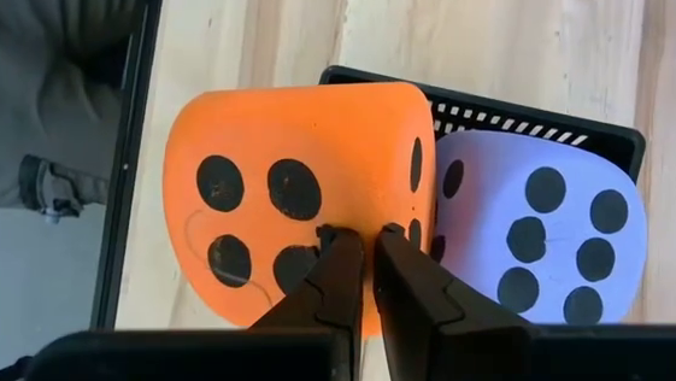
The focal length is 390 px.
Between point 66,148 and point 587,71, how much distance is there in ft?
1.84

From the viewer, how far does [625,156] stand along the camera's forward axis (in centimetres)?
17.8

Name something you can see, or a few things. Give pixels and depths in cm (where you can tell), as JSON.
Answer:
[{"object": "black mesh bin", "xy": [532, 122]}, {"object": "purple dotted die", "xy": [545, 229], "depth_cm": 16.2}]

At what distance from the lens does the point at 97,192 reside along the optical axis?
1.644ft

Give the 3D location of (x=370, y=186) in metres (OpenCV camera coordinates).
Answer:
(0.008, -0.001, 0.099)

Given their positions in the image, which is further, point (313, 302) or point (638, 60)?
point (638, 60)

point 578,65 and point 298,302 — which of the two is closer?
point 298,302

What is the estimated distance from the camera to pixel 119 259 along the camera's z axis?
29.1cm

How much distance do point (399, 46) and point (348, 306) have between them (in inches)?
8.82

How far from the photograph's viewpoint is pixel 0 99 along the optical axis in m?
0.49

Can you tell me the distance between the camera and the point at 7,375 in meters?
0.40

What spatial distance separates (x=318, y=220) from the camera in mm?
106

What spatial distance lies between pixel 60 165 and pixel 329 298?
22.17 inches

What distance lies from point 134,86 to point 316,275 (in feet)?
0.91

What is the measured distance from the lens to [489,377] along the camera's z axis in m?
0.05

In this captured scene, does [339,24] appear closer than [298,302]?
No

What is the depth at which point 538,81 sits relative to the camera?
241 mm

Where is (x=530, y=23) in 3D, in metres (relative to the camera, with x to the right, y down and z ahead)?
(0.119, -0.103, 0.241)
